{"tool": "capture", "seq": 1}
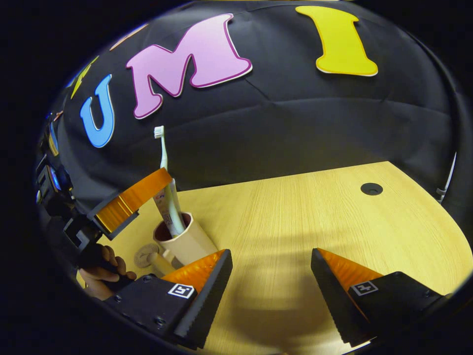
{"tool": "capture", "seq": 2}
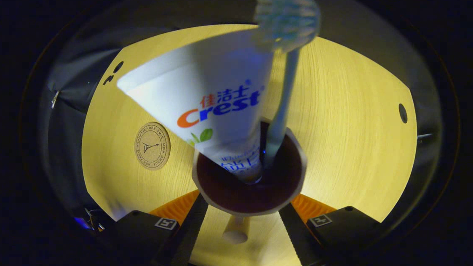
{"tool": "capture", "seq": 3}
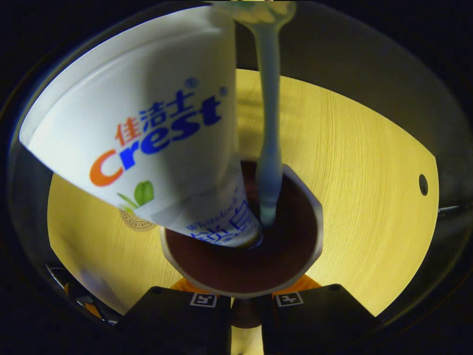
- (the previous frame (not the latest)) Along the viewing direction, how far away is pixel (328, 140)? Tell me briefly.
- Looking through the camera, pixel (328, 140) is about 16.2 centimetres away.
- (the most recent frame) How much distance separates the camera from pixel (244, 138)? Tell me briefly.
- Along the camera's viewing axis, pixel (244, 138) is 22.5 centimetres out.
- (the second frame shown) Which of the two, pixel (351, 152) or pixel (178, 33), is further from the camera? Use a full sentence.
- Comparing pixel (351, 152) with pixel (178, 33), the object at greater depth is pixel (178, 33).
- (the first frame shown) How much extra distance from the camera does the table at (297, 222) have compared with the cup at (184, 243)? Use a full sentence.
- Subtracting the depth of the cup at (184, 243) from that of the table at (297, 222) gives 6.8 centimetres.
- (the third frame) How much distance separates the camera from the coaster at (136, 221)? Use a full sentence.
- The distance from the camera to the coaster at (136, 221) is 19.3 centimetres.
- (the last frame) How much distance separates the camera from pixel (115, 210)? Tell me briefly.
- The range from the camera to pixel (115, 210) is 20.1 centimetres.
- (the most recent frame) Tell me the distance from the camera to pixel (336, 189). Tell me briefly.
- Pixel (336, 189) sits 18.6 centimetres from the camera.
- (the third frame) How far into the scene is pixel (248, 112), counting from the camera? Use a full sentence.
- Seen from the camera, pixel (248, 112) lies at a depth of 23.9 centimetres.
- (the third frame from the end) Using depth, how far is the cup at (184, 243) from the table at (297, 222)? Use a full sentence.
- Going straight from the cup at (184, 243) to the table at (297, 222) covers 19.0 centimetres.
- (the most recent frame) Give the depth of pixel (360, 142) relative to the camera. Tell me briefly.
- The z-distance from the camera to pixel (360, 142) is 20.5 centimetres.
